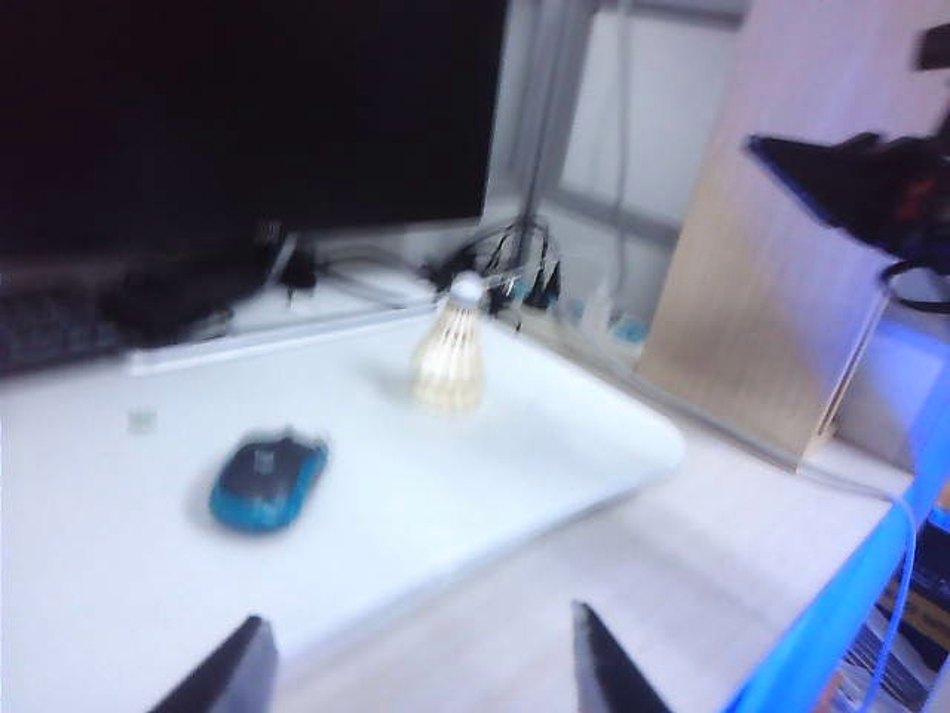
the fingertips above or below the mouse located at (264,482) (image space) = Below
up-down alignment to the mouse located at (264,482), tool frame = Down 0.178 m
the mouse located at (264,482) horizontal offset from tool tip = Left 0.125 m
